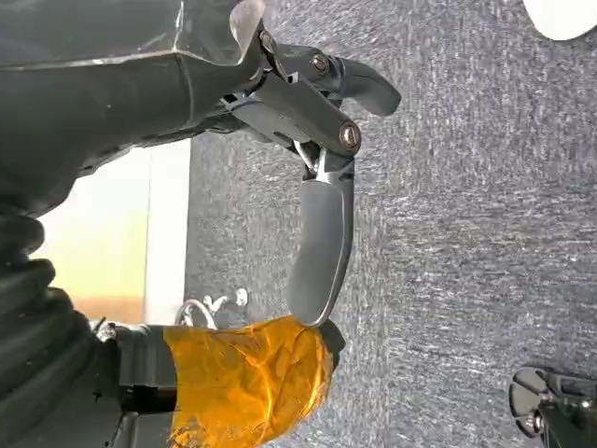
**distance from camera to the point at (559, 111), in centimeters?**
52.7 centimeters

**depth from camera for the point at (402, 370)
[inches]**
28.6 inches

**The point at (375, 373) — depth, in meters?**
0.776 meters

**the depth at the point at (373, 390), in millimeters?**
779 millimeters

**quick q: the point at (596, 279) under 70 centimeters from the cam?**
yes

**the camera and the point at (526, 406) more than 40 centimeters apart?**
yes

